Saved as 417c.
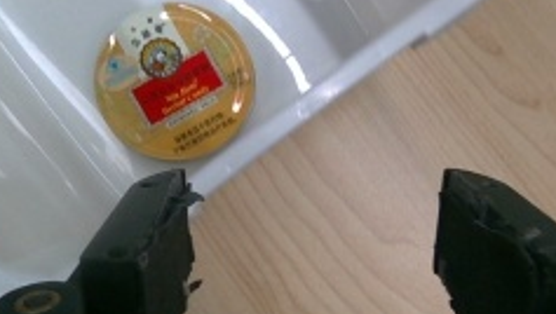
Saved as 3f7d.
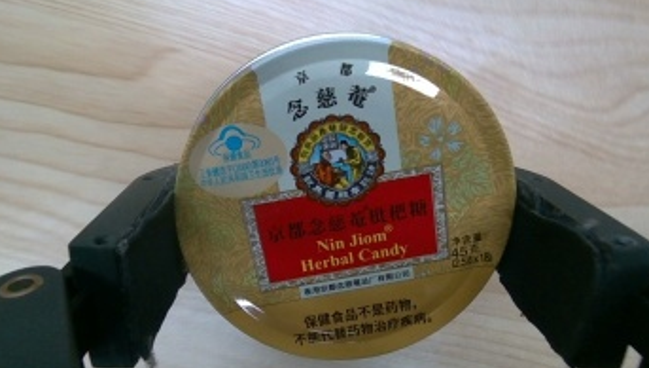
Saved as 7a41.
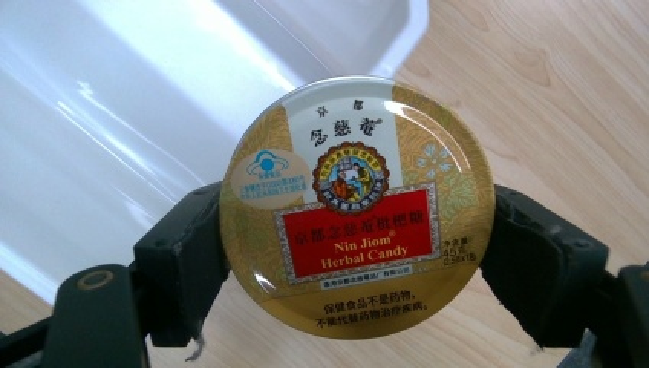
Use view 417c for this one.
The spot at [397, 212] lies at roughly 25.4 cm from the camera.
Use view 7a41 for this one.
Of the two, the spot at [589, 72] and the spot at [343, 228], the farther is the spot at [589, 72].
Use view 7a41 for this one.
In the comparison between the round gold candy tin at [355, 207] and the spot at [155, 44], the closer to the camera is the round gold candy tin at [355, 207].
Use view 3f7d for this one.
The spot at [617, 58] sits 13.4 cm from the camera.
